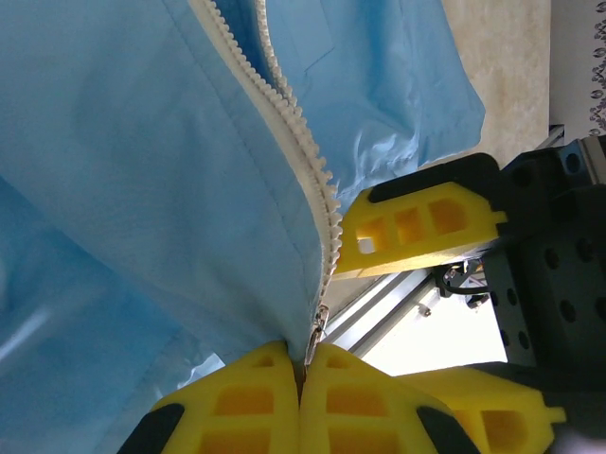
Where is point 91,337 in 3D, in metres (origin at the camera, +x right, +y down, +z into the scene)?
(-0.100, 0.052, 0.179)

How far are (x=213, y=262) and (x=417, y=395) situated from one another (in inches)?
2.32

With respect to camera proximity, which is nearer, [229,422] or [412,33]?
[229,422]

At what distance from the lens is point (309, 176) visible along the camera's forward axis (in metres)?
0.081

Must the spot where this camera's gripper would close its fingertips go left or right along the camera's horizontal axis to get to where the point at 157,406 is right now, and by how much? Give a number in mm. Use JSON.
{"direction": "left", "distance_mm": 25}

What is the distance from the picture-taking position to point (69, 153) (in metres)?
0.120

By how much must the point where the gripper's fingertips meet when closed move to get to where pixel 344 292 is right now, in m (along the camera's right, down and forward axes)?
(0.040, 0.019, 0.224)

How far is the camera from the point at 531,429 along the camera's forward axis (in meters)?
0.093

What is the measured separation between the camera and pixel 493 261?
0.147 m

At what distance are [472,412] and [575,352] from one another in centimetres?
4.2

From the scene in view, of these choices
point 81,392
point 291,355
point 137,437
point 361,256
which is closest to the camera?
point 137,437

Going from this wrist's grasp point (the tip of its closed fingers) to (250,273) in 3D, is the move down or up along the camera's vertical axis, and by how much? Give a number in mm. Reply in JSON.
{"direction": "up", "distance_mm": 23}

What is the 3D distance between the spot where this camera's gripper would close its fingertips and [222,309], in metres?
0.026

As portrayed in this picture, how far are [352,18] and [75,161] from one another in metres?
0.210

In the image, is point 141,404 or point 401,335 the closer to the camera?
point 141,404

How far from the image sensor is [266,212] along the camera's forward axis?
0.282 ft

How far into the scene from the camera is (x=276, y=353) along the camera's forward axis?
0.085 metres

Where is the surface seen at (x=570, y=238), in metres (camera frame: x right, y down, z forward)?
(0.078, 0.002, 0.106)

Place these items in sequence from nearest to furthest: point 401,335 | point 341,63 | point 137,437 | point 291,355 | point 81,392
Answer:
point 137,437 → point 291,355 → point 81,392 → point 341,63 → point 401,335

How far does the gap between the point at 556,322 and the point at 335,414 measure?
9.5 cm

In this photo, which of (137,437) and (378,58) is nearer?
(137,437)

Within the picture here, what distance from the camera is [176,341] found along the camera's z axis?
204 millimetres

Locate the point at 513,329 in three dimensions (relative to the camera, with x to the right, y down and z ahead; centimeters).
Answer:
(8.2, 3.8, 14.0)

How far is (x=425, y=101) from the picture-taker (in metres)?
0.295

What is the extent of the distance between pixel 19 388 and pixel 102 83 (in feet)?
0.468

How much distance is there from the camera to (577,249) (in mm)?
104

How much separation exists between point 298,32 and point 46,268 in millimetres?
193
